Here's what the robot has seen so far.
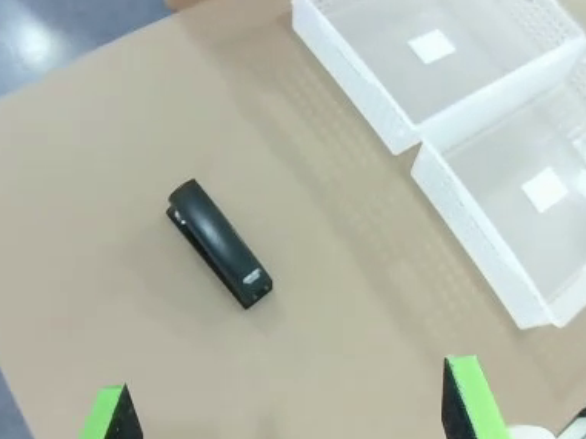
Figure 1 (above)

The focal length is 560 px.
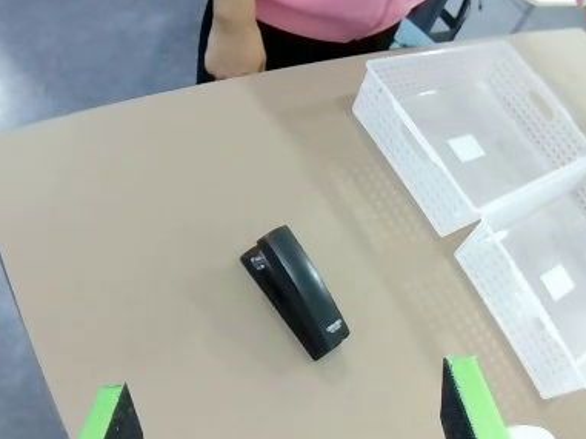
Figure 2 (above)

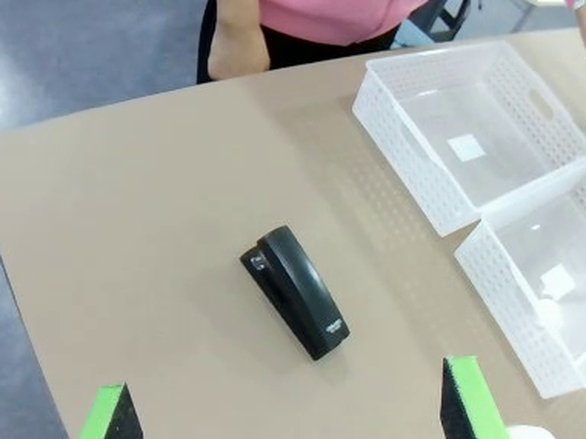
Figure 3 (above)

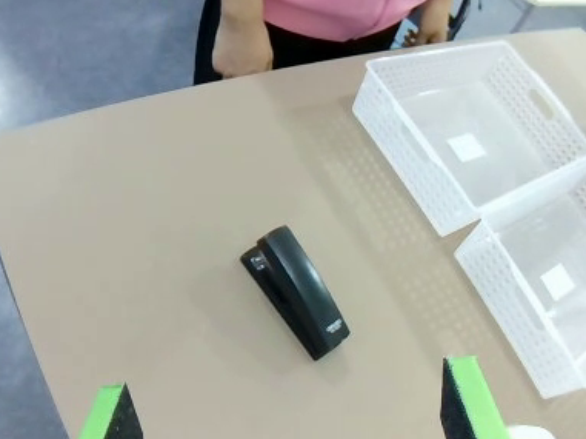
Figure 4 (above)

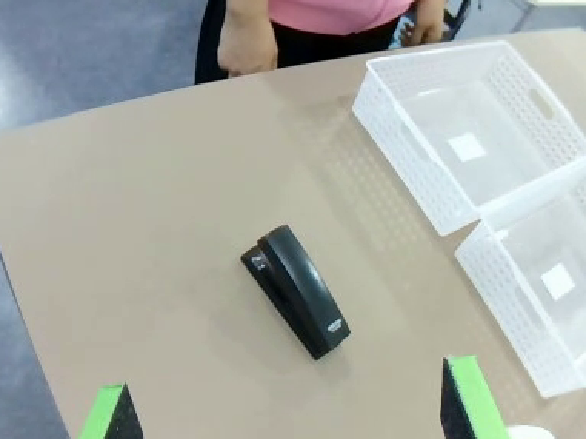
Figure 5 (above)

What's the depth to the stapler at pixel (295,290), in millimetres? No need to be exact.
about 466 mm

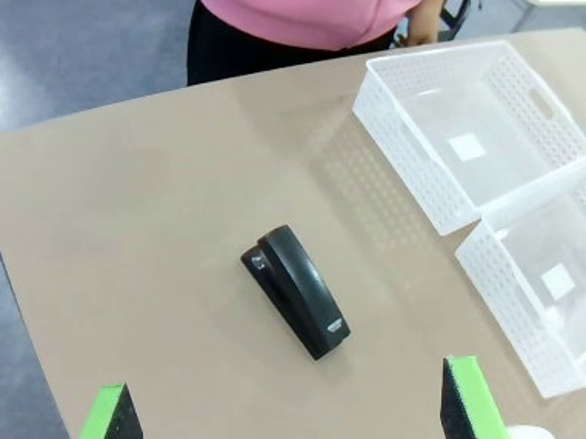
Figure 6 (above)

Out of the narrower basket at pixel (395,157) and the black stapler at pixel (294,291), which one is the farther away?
the narrower basket

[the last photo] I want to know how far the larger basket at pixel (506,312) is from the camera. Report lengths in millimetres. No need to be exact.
about 539 mm

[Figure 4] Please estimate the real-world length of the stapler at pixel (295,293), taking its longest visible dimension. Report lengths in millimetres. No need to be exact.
about 114 mm

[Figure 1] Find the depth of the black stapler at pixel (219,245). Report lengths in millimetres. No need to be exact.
about 460 mm

